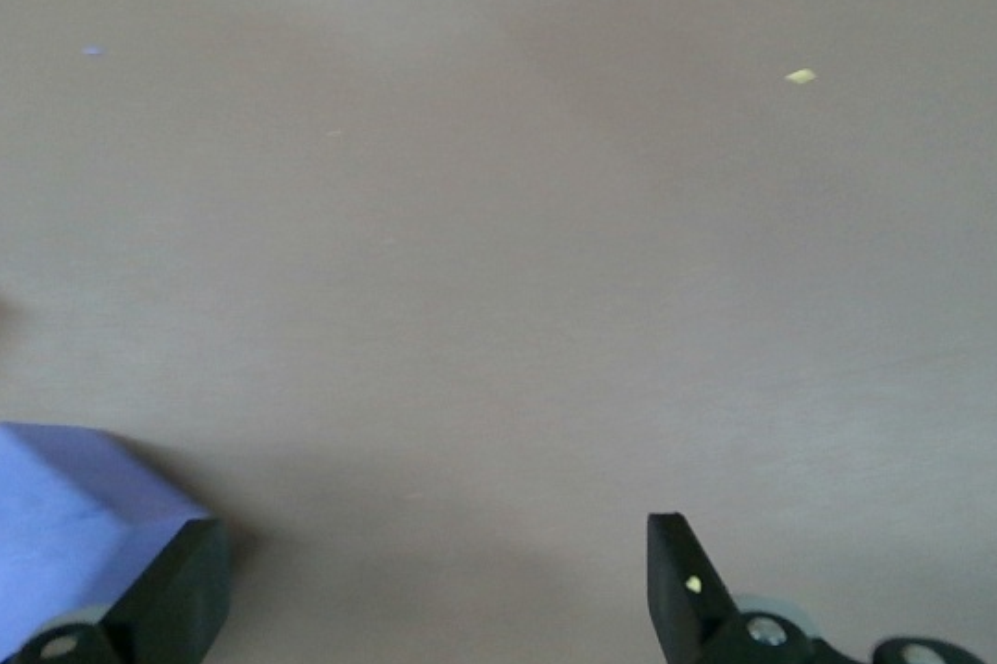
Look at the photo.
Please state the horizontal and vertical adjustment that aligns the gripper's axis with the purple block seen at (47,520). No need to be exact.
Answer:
13 cm to the left / 3 cm down.
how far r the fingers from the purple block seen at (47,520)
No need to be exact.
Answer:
15 cm.
